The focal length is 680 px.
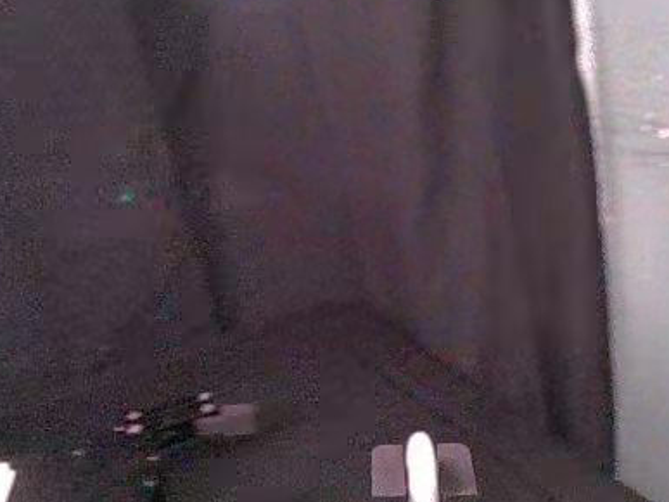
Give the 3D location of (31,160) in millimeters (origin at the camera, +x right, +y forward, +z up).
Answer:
(-319, 732, 97)

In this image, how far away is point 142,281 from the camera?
80.9 centimetres

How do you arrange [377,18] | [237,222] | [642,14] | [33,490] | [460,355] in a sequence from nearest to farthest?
[33,490], [642,14], [377,18], [237,222], [460,355]

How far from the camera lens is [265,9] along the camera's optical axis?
0.753 meters

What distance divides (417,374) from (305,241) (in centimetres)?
25.3

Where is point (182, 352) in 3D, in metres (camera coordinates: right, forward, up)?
(-0.180, 0.830, -0.120)

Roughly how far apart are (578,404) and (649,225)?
26.0 cm

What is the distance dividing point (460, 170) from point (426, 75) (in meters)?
0.125

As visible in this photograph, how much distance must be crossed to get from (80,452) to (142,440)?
0.034m

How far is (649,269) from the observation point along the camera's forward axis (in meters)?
0.786

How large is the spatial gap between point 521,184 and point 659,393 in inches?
12.22

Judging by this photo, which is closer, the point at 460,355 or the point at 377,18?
the point at 377,18

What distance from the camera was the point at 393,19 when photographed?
0.773 metres

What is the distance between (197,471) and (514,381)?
0.475m

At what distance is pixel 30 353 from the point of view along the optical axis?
787 mm

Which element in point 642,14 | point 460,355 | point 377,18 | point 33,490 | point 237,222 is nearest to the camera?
point 33,490

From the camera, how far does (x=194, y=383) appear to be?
29.38 inches

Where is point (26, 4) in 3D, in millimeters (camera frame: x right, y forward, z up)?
(-311, 689, 249)

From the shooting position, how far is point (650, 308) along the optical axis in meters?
0.801

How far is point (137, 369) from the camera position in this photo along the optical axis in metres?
0.807

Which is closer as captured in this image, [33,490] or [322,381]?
[33,490]

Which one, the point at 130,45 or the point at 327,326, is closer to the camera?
the point at 130,45

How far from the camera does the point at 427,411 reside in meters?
0.609
